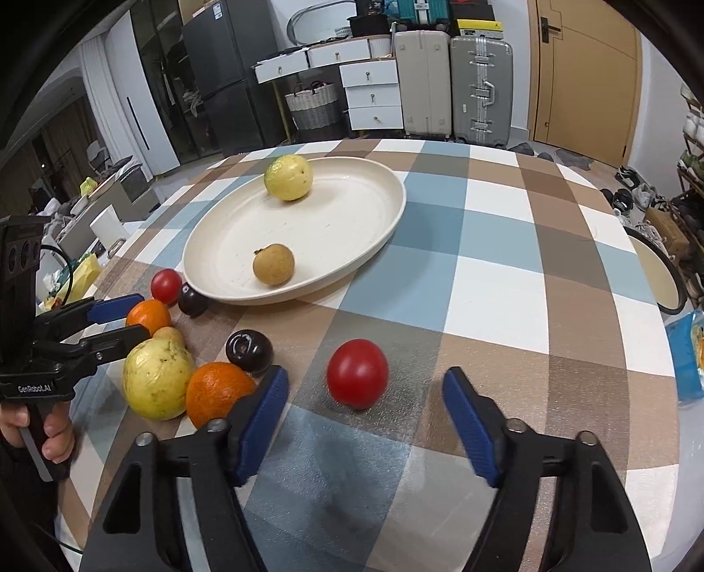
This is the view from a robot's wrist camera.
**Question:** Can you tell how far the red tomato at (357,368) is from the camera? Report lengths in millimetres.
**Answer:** 112 millimetres

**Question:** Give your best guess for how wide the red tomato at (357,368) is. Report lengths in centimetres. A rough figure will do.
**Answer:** 3 centimetres

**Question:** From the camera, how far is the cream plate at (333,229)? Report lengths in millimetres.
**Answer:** 212 millimetres

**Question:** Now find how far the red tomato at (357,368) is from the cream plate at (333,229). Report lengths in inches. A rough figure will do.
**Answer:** 5 inches

